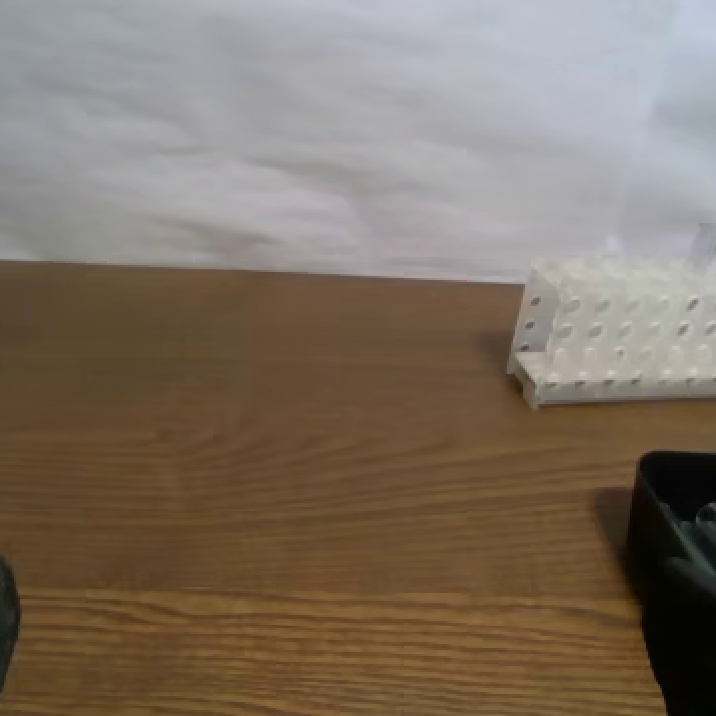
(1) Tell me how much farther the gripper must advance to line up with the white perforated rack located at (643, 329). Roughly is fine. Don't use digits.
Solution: three hundred thirty-seven millimetres
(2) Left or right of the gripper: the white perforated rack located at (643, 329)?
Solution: right
